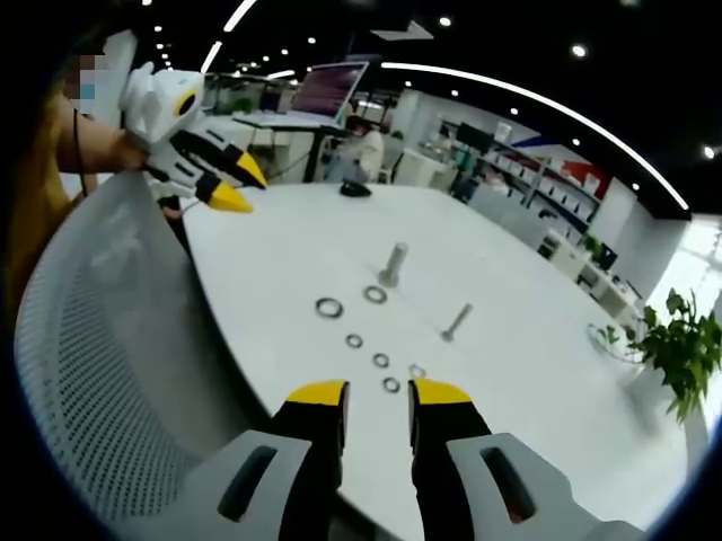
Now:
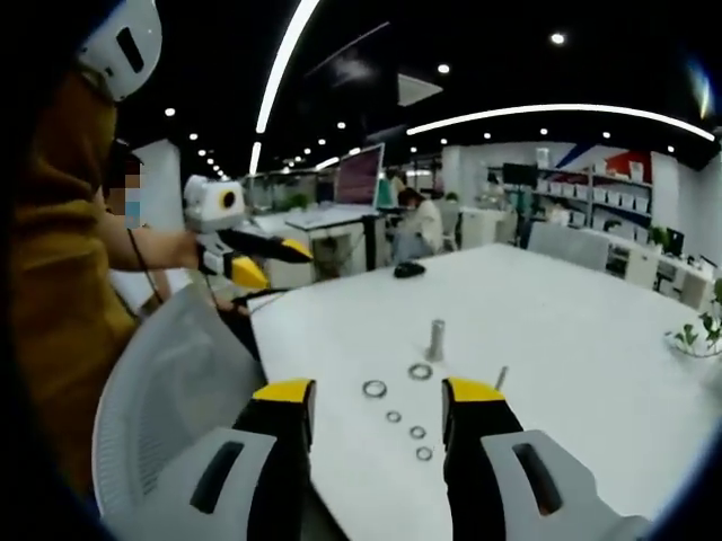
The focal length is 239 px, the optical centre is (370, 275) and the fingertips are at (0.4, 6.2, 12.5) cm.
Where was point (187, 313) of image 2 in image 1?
[122, 204]
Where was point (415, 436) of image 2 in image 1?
[379, 365]
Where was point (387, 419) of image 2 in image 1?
[347, 344]
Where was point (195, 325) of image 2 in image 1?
[130, 219]
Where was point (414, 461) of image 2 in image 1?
[381, 393]
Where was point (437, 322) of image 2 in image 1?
[400, 246]
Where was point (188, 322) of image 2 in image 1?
[123, 211]
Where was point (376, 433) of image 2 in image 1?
[336, 358]
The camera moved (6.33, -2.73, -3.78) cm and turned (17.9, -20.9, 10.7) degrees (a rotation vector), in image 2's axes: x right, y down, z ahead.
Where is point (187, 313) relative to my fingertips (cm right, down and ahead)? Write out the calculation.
Match in image 1: (122, 204)
Lens distortion: too large to triangulate
Depth by eye ≈ 22.8 cm
Right of the camera ≈ -22.5 cm
Down from the camera ≈ 4.7 cm
Offset = (right, down, depth) - fingertips = (-22.5, 4.7, 22.8) - (0.4, 6.2, 12.5) = (-22.9, -1.5, 10.3) cm
Is that point where the fingertips would close? no
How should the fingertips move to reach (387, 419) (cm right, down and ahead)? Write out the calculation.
Match in image 1: (347, 344)
Lens distortion: noticeable, but triangulation still works here
With the camera's turn undone = (347, 344) rotated by (-17.9, 20.9, -10.7) degrees = (464, 437)
Shift in x = 464 - 387 = 77 px
Pixels from centre = 464 - 370 = 94 px
Depth = (focal length × move right - pixels from centre × move ahead) / shift = (239 × 6.33 - 94 × (-3.78)) / 77 = (1512.87 - (-355.32)) / 77 = 1868.19 / 77 = 24.3 cm
Right of the camera ≈ 2.0 cm
Down from the camera ≈ 17.0 cm
Offset = (right, down, depth) - fingertips = (2.0, 17.0, 24.3) - (0.4, 6.2, 12.5) = (1.6, 10.8, 11.8) cm
Is that point where the fingertips would close? no
